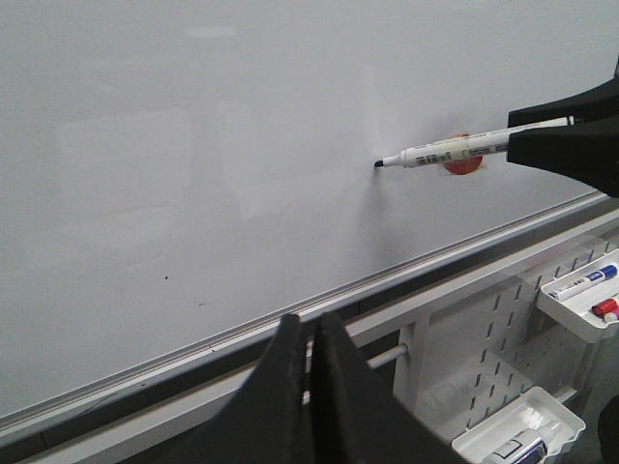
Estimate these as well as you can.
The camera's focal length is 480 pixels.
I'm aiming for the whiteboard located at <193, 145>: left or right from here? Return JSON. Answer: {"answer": "left"}
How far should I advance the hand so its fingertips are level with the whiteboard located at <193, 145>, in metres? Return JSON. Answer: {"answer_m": 0.172}
